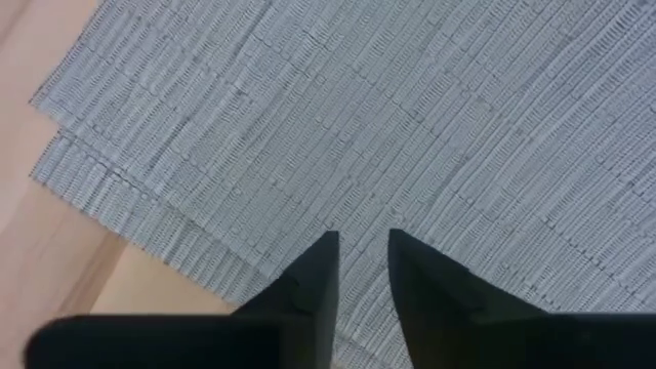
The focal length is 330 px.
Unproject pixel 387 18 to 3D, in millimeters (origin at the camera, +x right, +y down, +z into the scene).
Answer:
(24, -69, 136)

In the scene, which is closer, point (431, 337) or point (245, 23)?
point (431, 337)

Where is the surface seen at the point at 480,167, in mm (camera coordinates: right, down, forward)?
(64, -8, 140)

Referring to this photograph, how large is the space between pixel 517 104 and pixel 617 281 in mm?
90

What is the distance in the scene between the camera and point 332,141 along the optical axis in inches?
5.36

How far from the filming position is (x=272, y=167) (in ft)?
0.44

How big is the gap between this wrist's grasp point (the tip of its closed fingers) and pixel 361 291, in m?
0.04

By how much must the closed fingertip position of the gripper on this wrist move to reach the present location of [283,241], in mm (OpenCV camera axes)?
(-29, 4, 27)

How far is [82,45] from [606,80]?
0.22 meters

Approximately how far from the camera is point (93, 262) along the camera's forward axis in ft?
0.43

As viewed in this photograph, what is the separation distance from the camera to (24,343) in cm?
13.2

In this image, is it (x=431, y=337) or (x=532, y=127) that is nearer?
(x=431, y=337)

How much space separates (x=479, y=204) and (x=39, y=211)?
18.0 cm

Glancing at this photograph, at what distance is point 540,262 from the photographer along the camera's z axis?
14.2cm

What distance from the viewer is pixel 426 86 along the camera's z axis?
0.451 feet

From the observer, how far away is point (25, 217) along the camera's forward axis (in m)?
0.13

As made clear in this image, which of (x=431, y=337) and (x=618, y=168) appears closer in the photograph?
(x=431, y=337)

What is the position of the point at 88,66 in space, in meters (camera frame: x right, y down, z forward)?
(-0.096, -0.048, 0.131)

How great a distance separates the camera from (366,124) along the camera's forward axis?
0.14m

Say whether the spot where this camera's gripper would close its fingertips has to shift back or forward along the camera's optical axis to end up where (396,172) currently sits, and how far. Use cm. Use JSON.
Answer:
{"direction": "forward", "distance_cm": 2.9}

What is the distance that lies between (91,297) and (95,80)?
0.287 feet

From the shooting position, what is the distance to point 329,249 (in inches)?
3.44

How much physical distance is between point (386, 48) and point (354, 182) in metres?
0.06

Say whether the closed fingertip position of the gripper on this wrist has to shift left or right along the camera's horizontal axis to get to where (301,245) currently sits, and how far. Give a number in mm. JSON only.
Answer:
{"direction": "left", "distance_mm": 22}
